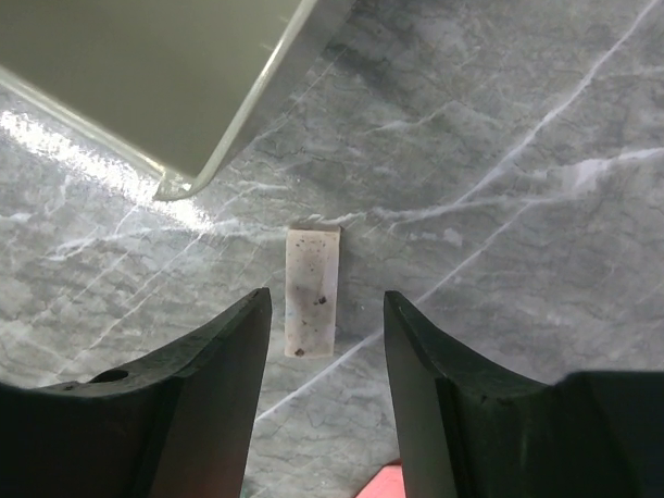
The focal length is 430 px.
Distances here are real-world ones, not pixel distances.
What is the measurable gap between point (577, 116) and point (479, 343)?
0.323 ft

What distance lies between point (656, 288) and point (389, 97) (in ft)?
0.452

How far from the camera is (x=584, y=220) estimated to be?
0.549 ft

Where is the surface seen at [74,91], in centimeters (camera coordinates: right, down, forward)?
(-4.2, -2.6, 7.0)

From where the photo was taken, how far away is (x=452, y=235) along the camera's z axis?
0.171 meters

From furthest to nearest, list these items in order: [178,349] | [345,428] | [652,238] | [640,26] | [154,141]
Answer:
[345,428], [652,238], [640,26], [178,349], [154,141]

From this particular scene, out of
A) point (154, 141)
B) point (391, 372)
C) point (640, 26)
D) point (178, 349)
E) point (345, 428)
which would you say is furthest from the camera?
point (345, 428)

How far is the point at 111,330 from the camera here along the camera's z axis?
0.187m

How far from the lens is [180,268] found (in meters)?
0.177

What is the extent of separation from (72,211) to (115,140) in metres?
0.122

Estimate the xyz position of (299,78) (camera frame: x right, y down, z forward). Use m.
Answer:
(-0.012, -0.061, 0.153)

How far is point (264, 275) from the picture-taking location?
0.178m

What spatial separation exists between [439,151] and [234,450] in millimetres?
122

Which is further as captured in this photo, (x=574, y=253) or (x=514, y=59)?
(x=574, y=253)

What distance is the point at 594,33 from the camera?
5.81 inches

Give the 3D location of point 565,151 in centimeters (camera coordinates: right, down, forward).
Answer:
(8.9, -3.7, 16.0)

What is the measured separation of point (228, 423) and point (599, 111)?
0.163 metres

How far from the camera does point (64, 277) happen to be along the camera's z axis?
0.590ft

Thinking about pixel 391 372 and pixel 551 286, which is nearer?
pixel 391 372

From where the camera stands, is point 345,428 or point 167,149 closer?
point 167,149

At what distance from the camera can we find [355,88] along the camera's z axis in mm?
155

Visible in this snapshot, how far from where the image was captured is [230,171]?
0.165 meters

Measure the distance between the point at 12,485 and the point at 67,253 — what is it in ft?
0.519
